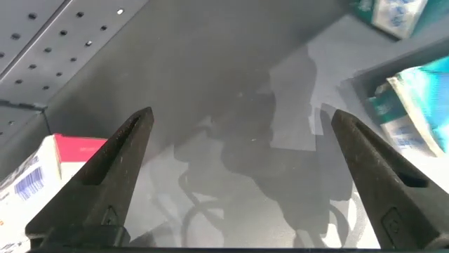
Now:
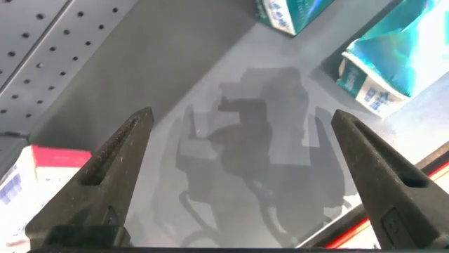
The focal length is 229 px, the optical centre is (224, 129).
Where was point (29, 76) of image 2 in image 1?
[49, 45]
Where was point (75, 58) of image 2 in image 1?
[103, 28]
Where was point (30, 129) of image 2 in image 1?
[47, 102]
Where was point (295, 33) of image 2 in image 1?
[407, 36]
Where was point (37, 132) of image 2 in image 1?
[54, 108]
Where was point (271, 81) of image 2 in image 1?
[357, 93]
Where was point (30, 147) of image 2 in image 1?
[53, 137]
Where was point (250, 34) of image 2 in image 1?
[335, 28]
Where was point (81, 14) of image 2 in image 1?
out of view
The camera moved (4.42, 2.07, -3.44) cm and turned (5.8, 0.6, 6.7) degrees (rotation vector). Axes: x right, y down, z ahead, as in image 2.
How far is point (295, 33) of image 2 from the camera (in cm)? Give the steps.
Match in image 1: (407, 36)
Lens distortion: small
Without the rotation = (407, 36) rotated by (-5.8, -0.6, -6.7) degrees = (386, 43)
Shift in x = 386 - 295 = 91 px
Pixels from centre = 386 - 224 = 162 px
Depth = (focal length * move right - pixels from centre * move ahead) / shift = (229 * 4.42 - 162 * (-3.44)) / 91 = (1012.18 - (-557.28)) / 91 = 1569.46 / 91 = 17.2 cm
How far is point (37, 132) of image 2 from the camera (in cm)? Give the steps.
Match in image 1: (54, 108)
Lens distortion: small
Without the rotation = (54, 108) rotated by (-5.8, -0.6, -6.7) degrees = (50, 151)
Shift in y = 151 - 132 = 19 px
Pixels from centre = 151 - 129 = 22 px
Depth = (focal length * move down - pixels from centre * move ahead) / shift = (229 * 2.07 - 22 * (-3.44)) / 19 = (474.03 - (-75.68)) / 19 = 549.71 / 19 = 28.9 cm
